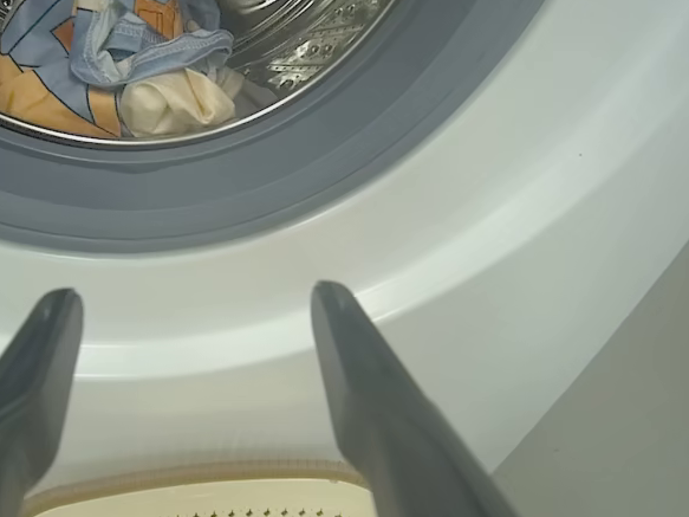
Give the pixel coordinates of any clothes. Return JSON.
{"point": [108, 64]}

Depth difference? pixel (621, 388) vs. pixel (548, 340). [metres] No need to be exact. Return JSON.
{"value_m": 0.26}

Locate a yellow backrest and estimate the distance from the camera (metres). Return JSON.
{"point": null, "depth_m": null}

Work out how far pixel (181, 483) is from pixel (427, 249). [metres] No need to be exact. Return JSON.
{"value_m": 0.20}

